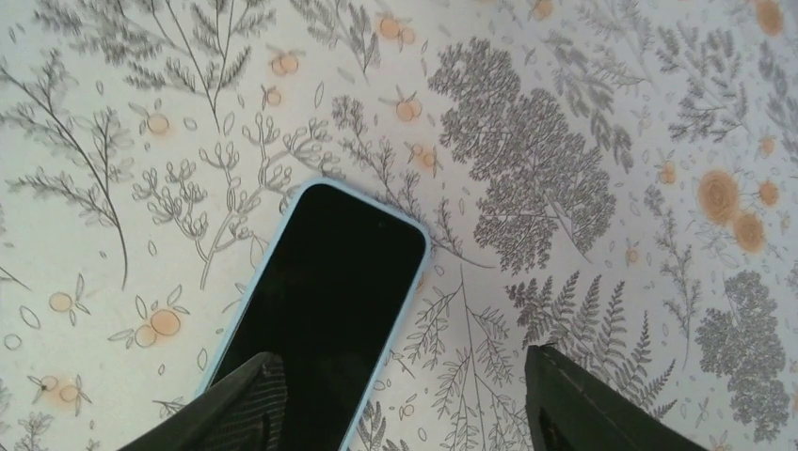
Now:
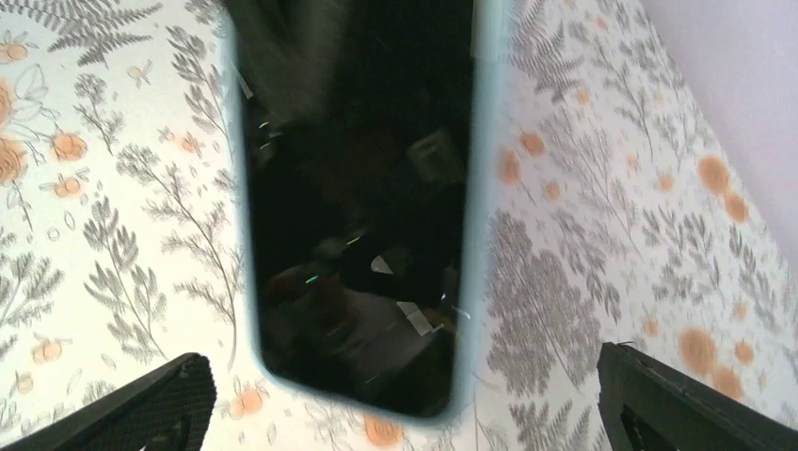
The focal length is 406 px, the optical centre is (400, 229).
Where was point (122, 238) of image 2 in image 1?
out of view
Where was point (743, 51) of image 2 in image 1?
out of view
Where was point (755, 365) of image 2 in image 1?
[778, 207]
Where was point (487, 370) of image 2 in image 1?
[476, 247]
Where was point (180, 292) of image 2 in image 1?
[21, 191]
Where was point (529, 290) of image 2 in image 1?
[520, 142]
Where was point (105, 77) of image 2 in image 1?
out of view
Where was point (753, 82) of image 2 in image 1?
out of view
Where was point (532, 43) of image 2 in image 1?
out of view
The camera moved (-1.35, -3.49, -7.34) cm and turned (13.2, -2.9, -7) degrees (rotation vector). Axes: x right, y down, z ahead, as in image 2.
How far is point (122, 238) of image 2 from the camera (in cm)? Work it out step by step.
Same point in image 1: out of view, so can't triangulate
Estimated depth ≈ 25.3 cm
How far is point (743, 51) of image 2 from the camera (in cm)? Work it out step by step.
Same point in image 1: out of view, so can't triangulate
Estimated depth ≈ 38.2 cm
